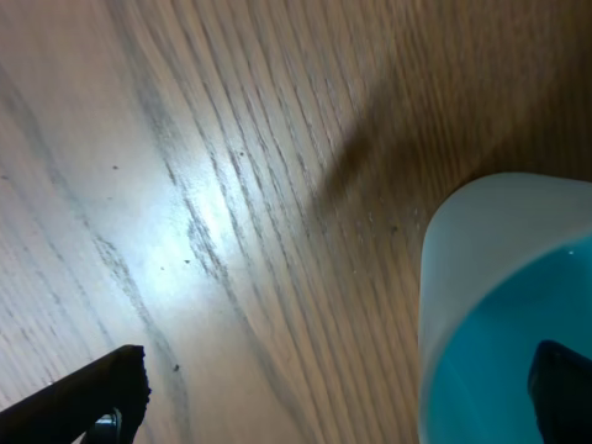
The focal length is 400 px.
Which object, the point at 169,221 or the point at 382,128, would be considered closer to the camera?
the point at 382,128

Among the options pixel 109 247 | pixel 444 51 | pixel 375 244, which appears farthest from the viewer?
pixel 109 247

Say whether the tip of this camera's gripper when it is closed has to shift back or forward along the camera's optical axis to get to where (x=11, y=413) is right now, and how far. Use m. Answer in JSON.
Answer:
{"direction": "back", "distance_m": 0.028}

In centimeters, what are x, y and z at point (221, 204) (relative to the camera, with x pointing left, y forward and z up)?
(2.9, 15.9, 0.7)

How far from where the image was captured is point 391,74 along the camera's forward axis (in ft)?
0.440

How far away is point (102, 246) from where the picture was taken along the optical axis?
6.86 inches

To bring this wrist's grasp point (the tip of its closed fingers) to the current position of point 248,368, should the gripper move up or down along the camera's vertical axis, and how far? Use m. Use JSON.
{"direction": "down", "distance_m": 0.031}

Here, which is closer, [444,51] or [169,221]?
[444,51]

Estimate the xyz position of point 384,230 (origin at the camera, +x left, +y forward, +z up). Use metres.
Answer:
(-0.034, 0.151, -0.003)

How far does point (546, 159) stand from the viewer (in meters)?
0.133

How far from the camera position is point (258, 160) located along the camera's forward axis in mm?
151

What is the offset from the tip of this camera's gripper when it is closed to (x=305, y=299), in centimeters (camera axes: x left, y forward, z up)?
(0.3, 7.1, 0.2)

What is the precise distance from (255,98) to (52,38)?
0.253ft

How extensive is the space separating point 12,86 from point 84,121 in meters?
0.029

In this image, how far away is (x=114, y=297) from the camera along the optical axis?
18.1cm

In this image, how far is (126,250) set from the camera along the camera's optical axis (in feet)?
0.566

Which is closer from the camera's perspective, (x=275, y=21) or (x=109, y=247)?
(x=275, y=21)

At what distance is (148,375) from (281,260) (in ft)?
0.292

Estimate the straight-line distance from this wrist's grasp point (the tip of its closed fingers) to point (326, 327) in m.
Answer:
0.074

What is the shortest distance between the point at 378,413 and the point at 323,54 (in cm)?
15.2

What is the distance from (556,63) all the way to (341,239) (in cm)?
9.5

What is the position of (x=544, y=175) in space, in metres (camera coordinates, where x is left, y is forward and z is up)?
(-0.088, 0.134, 0.016)

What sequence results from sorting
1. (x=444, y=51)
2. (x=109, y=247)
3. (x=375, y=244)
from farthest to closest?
1. (x=109, y=247)
2. (x=375, y=244)
3. (x=444, y=51)

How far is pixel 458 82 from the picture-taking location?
131 mm

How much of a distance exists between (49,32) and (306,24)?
9.3cm

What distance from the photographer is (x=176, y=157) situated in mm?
156

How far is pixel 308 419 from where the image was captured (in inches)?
7.25
